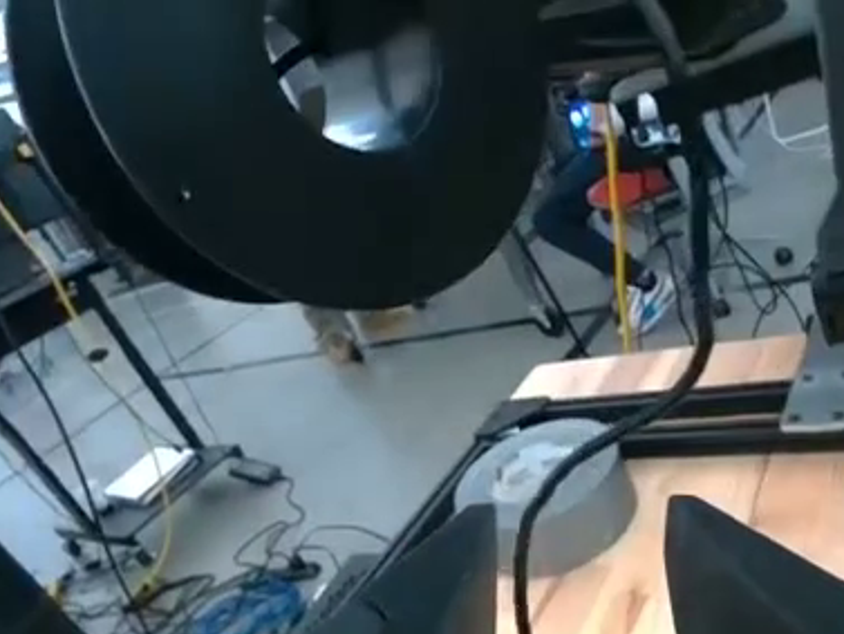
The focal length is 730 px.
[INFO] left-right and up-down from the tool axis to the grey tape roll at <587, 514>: right by 3.3 centimetres, down by 19.5 centimetres
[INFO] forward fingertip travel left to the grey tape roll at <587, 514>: 36.7 centimetres
